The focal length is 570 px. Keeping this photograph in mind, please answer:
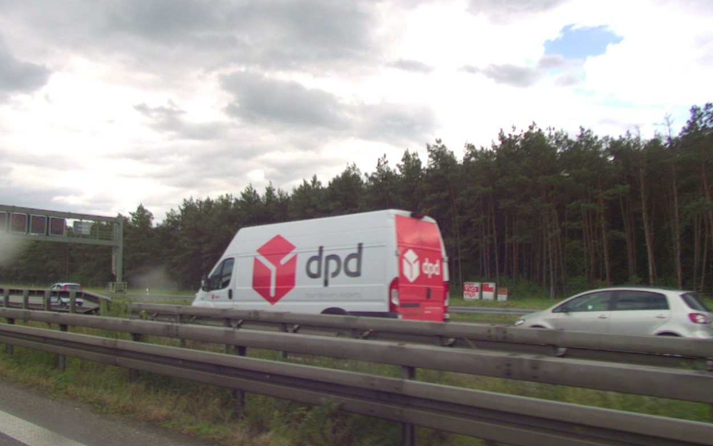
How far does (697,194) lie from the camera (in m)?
46.8

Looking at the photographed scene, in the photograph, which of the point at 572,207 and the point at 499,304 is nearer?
the point at 499,304

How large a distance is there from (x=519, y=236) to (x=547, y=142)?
4238 centimetres

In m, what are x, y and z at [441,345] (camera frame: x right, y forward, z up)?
(1.01, 6.81, -1.43)

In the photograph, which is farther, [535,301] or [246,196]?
[246,196]

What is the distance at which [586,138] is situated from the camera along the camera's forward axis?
48.7 metres

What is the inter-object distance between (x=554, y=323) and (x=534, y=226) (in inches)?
107

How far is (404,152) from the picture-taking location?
57269 millimetres

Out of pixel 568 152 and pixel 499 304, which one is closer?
pixel 499 304

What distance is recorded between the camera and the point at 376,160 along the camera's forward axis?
57.1 meters

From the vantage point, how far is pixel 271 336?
9.01 metres

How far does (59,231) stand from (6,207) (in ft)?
17.1

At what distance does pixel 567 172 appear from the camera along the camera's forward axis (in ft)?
153

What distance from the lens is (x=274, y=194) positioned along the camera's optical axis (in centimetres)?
7115

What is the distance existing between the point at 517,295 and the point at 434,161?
43.5 metres

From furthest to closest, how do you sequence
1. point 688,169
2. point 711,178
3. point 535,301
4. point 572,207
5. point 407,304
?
point 572,207 → point 688,169 → point 711,178 → point 407,304 → point 535,301

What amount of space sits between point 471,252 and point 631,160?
4285 centimetres

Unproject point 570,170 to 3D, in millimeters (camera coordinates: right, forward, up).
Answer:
(16133, 45144, 3767)

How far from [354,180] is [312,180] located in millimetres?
7954

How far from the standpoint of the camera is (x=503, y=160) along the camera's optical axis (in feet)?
180

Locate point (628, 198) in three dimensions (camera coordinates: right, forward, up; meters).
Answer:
(21.82, 48.26, 1.79)

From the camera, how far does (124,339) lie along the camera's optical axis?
33.2 feet

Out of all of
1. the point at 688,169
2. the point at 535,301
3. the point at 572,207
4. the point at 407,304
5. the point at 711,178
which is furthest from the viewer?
the point at 572,207
